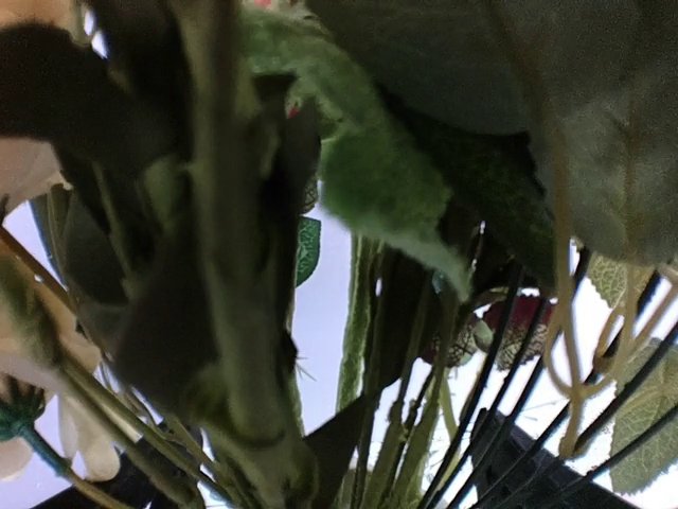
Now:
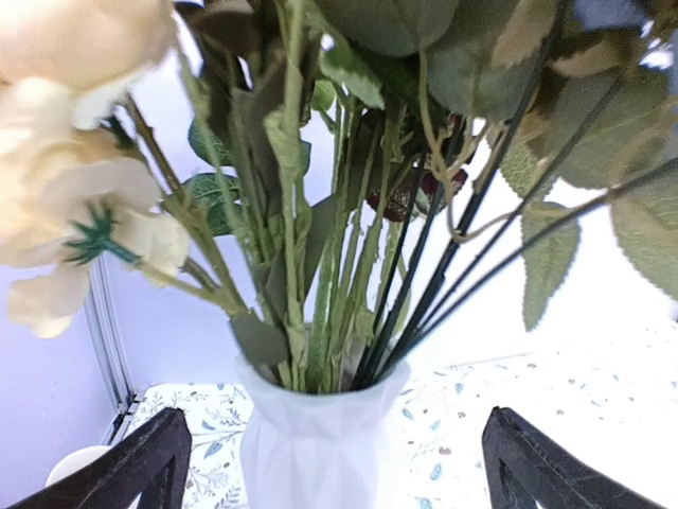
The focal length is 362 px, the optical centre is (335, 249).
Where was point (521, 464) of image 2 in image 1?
on the gripper
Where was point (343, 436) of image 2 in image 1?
out of view
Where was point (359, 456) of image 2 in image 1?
out of view
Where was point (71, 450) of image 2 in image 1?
out of view
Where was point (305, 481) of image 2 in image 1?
out of view
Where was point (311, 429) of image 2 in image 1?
out of view
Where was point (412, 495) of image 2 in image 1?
out of view
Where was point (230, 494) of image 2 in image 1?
out of view
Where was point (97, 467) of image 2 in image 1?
on the gripper
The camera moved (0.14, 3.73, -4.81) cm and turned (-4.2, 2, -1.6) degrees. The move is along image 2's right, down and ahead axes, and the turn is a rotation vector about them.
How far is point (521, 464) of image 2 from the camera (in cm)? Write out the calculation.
Match in image 1: it moves with the camera, so can't triangulate
Depth by eye: about 7.0 cm
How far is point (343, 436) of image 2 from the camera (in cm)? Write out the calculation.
Match in image 1: out of view, so can't triangulate
Depth by eye: about 11.7 cm
